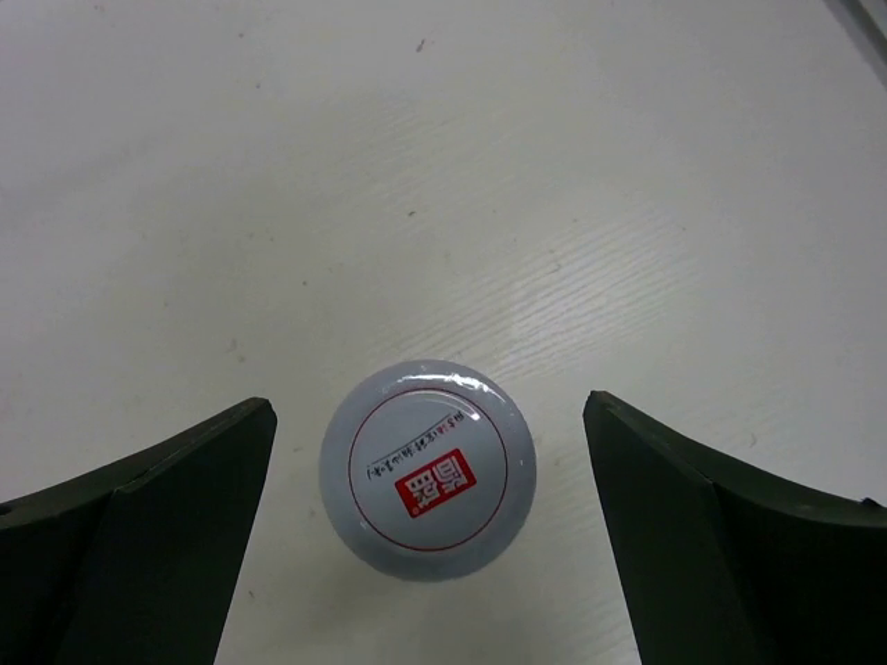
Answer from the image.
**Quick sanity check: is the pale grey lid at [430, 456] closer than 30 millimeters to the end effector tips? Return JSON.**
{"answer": true}

